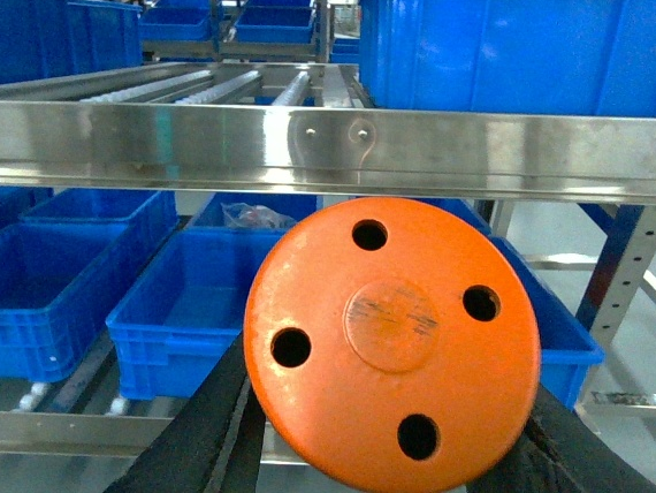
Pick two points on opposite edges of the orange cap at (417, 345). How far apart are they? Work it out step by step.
True size ≈ 4.2 cm
Endpoints: (245, 345), (538, 345)
Apparent size = 538 − 245 = 293 px
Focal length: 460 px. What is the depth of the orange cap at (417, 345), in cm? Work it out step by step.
Depth = focal length × true size / apparent size = 460 × 4.2 / 293 = 6.6 cm
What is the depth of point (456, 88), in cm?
48.9
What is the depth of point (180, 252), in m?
1.14
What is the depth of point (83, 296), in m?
0.94
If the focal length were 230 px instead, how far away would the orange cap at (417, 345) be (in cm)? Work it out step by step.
Depth = focal length × true size / apparent size = 230 × 4.2 / 293 = 3.3 cm
